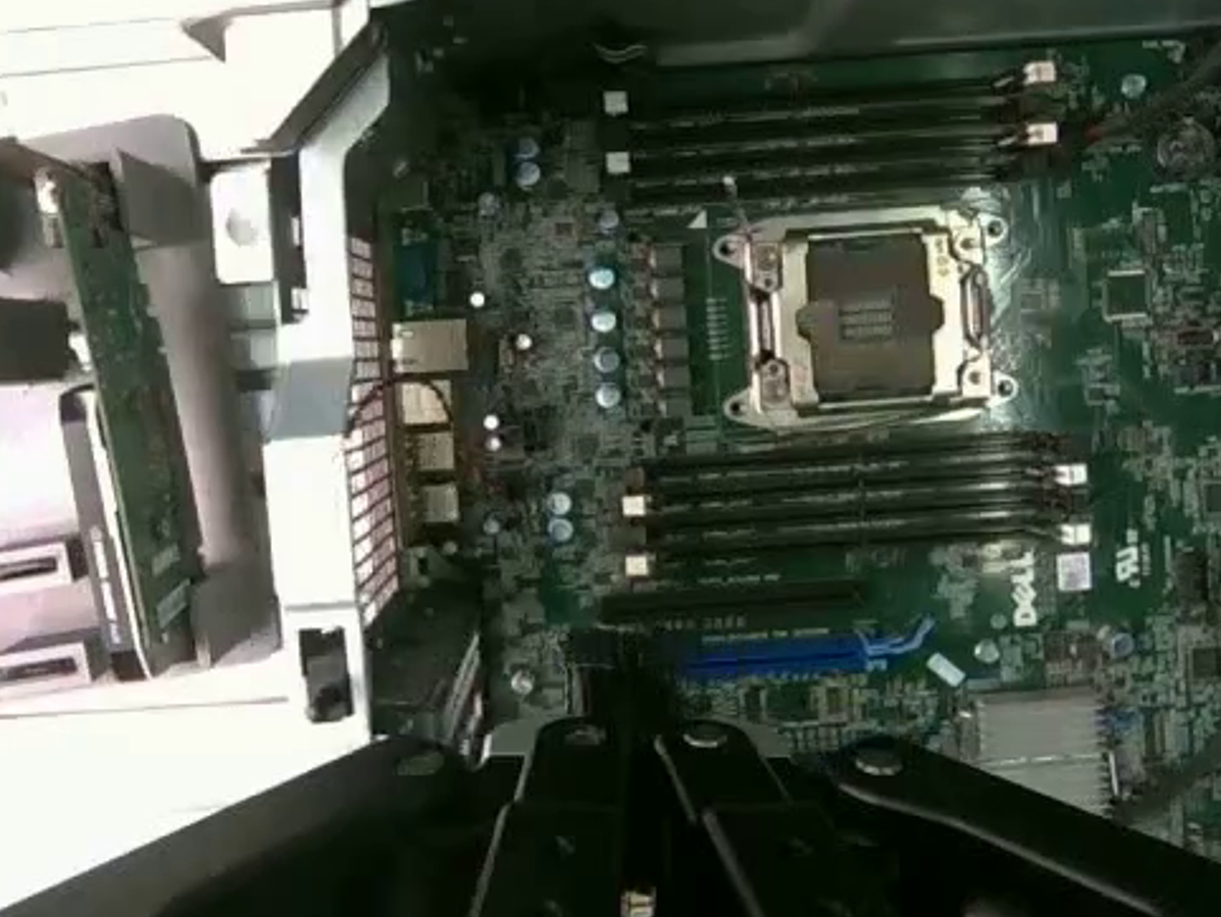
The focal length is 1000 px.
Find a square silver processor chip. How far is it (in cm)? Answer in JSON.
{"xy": [870, 312], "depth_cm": 35.0}
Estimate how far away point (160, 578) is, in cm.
31.5
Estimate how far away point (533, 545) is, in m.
0.36
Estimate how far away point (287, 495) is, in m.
0.20
